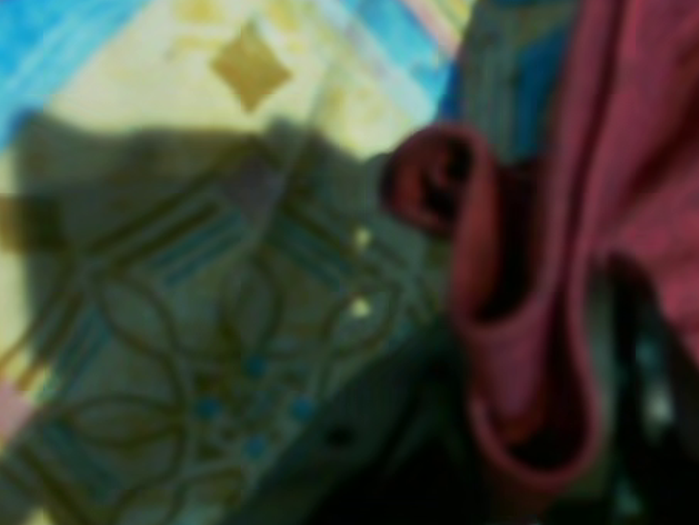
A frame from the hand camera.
point (135,40) to point (264,93) dist (m):
0.016
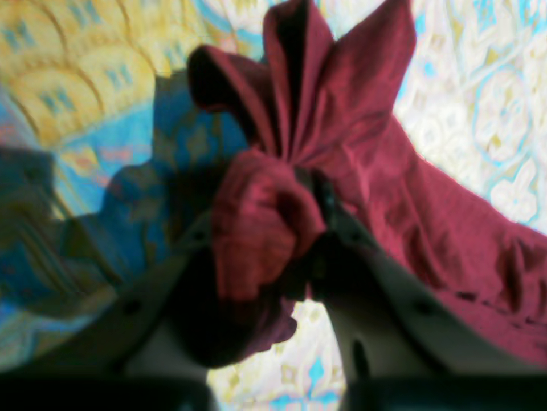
point (417,258) to point (112,262) dist (m):
0.201
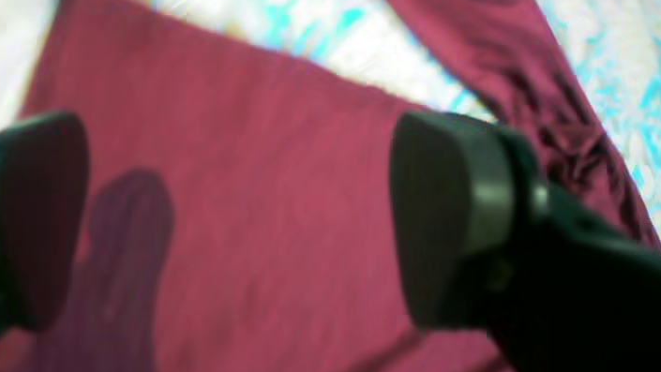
point (328,39) to point (205,294) dist (m):
0.146
